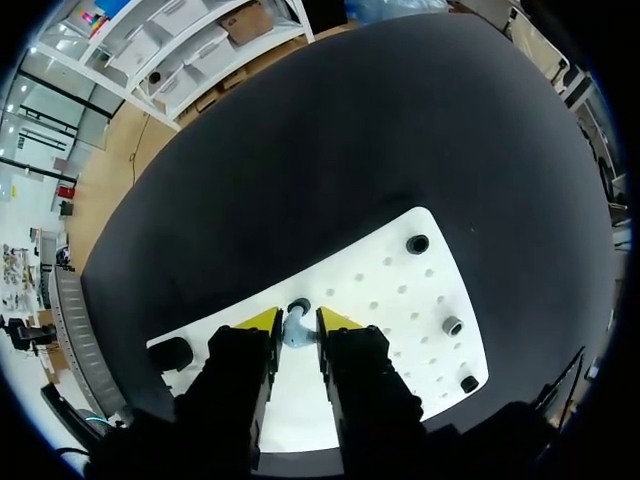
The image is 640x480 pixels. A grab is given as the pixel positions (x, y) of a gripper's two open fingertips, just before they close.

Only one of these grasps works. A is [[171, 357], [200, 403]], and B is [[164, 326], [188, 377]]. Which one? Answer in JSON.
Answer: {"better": "B", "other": "finger_hits_object"}

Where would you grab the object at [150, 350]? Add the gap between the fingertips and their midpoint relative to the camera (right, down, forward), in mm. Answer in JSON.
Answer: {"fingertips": [[161, 329], [185, 375]], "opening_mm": 50, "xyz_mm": [-127, 113, 146]}

